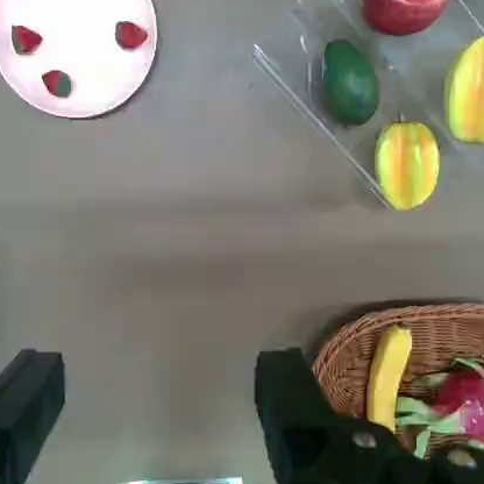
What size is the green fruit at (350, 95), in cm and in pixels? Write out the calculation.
Real span ≈ 8.9 cm
Opposite edges: (350, 43), (350, 125)
Span in pixels = 125 - 43 = 82 px
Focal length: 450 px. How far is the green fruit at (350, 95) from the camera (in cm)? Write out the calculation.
Depth = focal length × real span / span in pixels = 450 × 8.9 / 82 = 48.8 cm
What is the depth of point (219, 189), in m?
0.595
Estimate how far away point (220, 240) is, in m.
0.610
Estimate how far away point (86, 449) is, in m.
0.680
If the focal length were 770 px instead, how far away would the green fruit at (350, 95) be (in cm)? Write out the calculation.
Depth = focal length × real span / span in pixels = 770 × 8.9 / 82 = 83.6 cm
